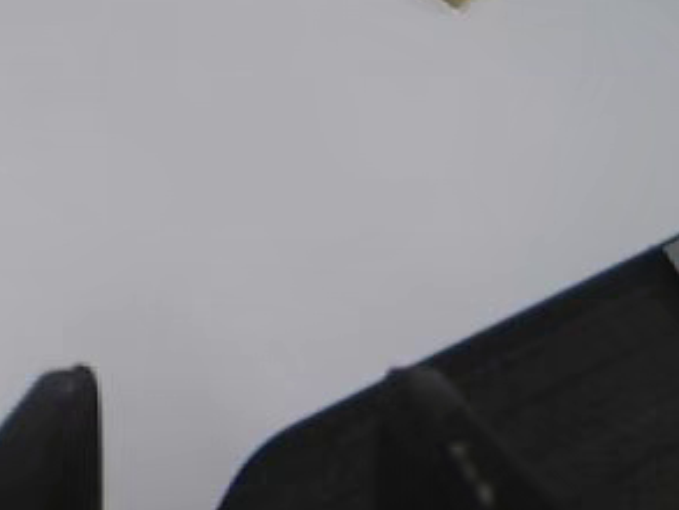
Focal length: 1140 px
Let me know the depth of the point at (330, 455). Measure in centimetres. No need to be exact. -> 112 centimetres
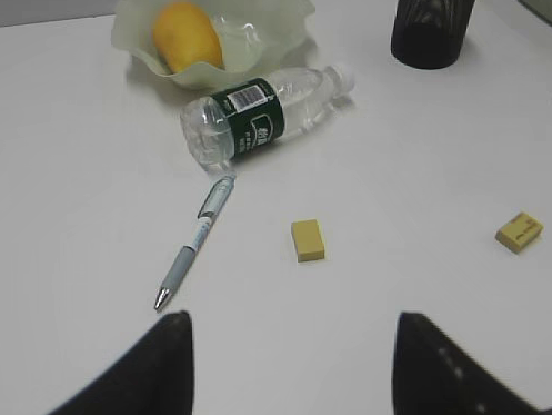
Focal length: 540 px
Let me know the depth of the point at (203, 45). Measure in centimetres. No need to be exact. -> 55 centimetres
